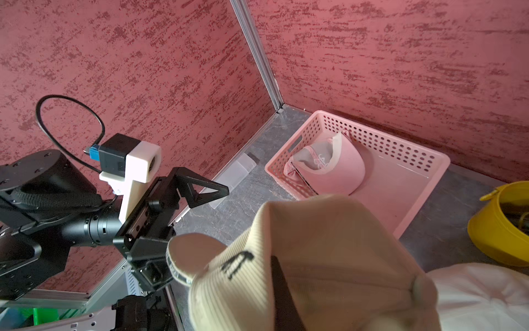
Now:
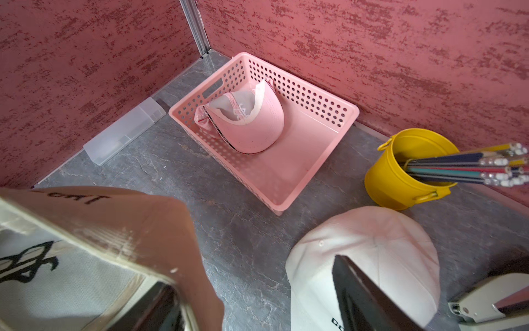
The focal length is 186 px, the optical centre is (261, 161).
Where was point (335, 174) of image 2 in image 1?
[429, 221]
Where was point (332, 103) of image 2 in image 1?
[416, 151]
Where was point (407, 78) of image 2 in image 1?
[508, 124]
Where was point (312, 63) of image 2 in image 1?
[388, 112]
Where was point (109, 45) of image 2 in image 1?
[218, 120]
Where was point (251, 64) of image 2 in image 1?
[326, 119]
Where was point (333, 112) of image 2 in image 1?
[418, 159]
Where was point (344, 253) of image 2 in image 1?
[456, 311]
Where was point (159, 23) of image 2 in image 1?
[248, 96]
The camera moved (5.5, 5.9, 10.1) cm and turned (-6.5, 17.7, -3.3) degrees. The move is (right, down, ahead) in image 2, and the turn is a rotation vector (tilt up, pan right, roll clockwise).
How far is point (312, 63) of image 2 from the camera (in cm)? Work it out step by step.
Same point in image 1: (388, 112)
Lens distortion: small, but non-square pixels can throw off triangulation
Depth by eye ≈ 45.1 cm
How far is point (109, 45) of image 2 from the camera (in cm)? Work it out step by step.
Same point in image 1: (218, 120)
Lens distortion: small, but non-square pixels can throw off triangulation
Depth by eye ≈ 50.6 cm
